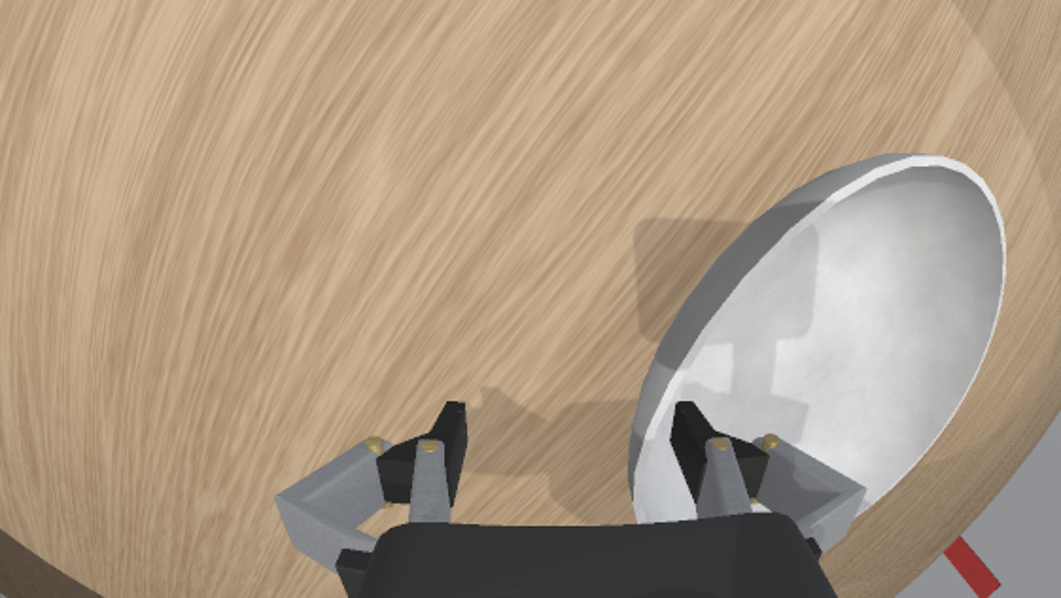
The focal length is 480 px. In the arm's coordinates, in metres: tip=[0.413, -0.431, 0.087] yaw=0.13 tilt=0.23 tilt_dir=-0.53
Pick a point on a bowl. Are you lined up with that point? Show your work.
Bowl: at (833, 328)
Where the gripper would land: (552, 370)
Gap right in the picture ≈ 0.126 m
Gap up in the picture ≈ 0.004 m
Picture right, in the arm's axes = (cos(yaw), sin(yaw)) = (cos(0.13), sin(0.13)) = (0.992, 0.130)
Picture up, in the arm's axes = (-sin(yaw), cos(yaw)) = (-0.130, 0.992)
Move = gap right × picture right + gap up × picture up = 0.126 × (0.992, 0.130) + 0.004 × (-0.130, 0.992) = (0.124, 0.020) m
Target = tip + move = (0.413, -0.431) + (0.124, 0.020) = (0.537, -0.411) m
Distance to move = √(0.124² + 0.020²) = 0.126 m
Lined up (within 0.02 m)? 0.126 ≥ 0.02, so no
